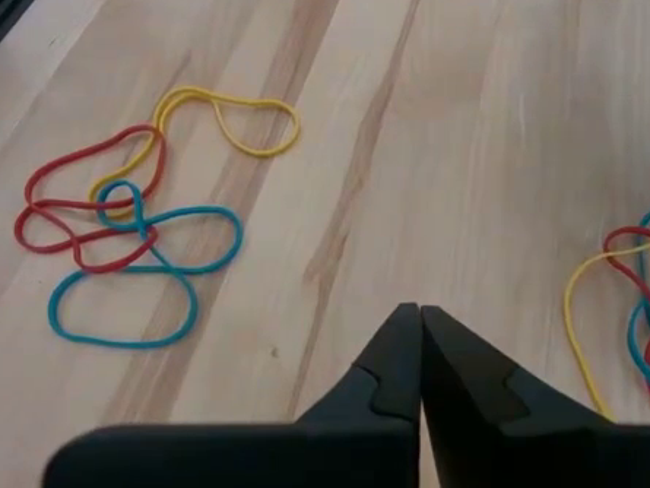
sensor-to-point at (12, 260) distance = 22.8 cm
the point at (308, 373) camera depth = 19.0 cm
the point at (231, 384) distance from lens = 19.2 cm
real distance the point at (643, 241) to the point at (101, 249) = 24.4 cm
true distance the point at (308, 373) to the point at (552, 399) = 13.7 cm
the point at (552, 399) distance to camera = 6.1 cm
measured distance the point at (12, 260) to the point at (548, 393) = 23.8 cm
